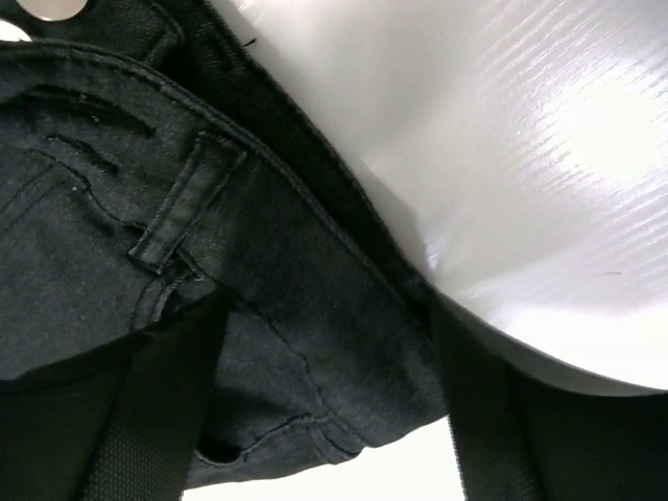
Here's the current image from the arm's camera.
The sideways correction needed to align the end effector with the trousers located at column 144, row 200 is 5.5 cm to the left.
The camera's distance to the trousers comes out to 12.7 cm.
